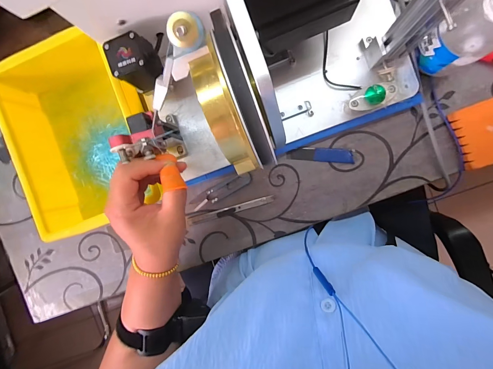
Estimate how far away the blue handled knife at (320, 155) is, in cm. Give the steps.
Edges: (287, 153), (354, 157)
Physical size parallel to the image plane ~ 9.6 cm
Size in the image = sqrt((354 - 287)**2 + (157 - 153)**2) = 67 px
Focal length ~ 260 px
Distance from the camera = focal length * physical size / size in the image = 260 * 9.6 / 67 = 37.3 cm
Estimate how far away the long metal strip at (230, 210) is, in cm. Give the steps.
Edges: (187, 220), (274, 198)
Physical size parallel to the image plane ~ 13.6 cm
Size in the image = sqrt((274 - 187)**2 + (220 - 198)**2) = 90 px
Distance from the camera = focal length * physical size / size in the image = 260 * 13.6 / 90 = 39.3 cm
